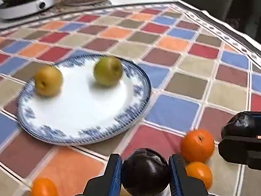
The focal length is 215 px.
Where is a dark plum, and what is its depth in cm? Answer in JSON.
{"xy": [146, 172], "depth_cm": 10.6}
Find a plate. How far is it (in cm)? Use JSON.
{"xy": [137, 92], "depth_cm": 33.1}
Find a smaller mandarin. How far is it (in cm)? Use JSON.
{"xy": [44, 193], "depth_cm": 18.6}
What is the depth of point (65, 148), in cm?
25.9
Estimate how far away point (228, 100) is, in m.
0.342
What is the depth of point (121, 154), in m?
0.256
